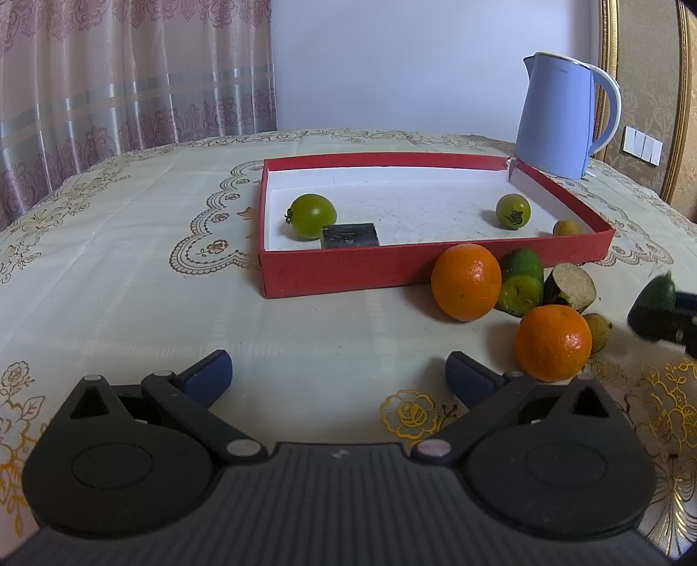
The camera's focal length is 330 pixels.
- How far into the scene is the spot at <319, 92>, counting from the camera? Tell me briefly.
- Depth: 111.8 cm.
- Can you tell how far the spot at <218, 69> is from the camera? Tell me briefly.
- Roughly 94.4 cm from the viewpoint.
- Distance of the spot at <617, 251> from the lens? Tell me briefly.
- It's about 25.5 cm away.
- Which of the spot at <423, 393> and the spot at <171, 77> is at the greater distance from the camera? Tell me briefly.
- The spot at <171, 77>, by depth.
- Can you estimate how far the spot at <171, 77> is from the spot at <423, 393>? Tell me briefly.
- Around 102.2 cm, point to point.
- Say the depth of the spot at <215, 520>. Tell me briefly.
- I'd estimate 3.8 cm.
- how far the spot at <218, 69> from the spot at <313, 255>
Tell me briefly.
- 114.5 cm or so.
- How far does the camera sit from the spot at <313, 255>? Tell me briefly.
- Depth: 17.7 cm.
